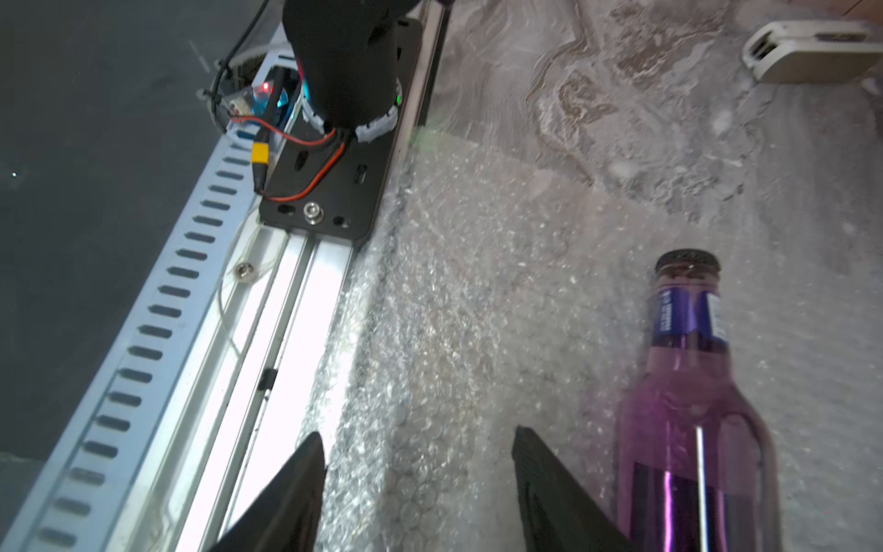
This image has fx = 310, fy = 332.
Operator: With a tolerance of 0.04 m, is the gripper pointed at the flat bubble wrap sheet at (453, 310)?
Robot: Yes
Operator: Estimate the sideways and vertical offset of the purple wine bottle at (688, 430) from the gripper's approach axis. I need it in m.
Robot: Right: 0.117 m, down: 0.032 m
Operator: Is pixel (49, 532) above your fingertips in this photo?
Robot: No
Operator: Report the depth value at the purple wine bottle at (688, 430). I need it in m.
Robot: ~0.137 m
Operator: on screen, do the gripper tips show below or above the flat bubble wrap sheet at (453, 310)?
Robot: Below
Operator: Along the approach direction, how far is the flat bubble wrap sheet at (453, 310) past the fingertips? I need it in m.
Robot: ~0.093 m
